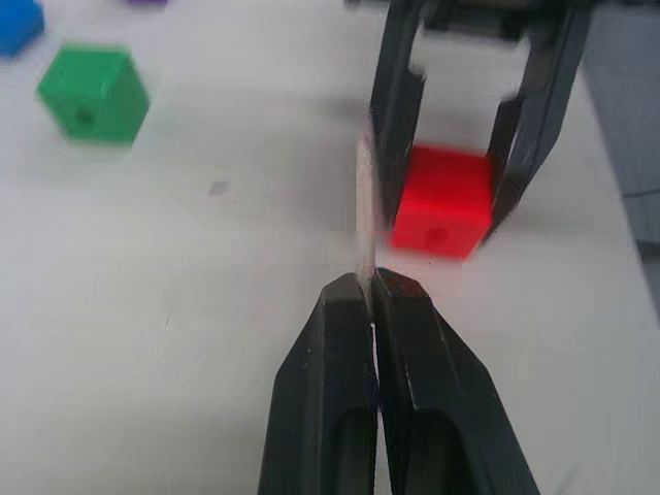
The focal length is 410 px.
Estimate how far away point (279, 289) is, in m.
0.139
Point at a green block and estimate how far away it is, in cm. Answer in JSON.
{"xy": [93, 92], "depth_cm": 15.4}
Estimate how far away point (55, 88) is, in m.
0.155
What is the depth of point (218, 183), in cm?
16.5
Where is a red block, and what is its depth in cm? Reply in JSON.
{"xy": [443, 217], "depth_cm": 12.4}
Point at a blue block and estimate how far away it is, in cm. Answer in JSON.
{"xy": [22, 15], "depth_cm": 19.6}
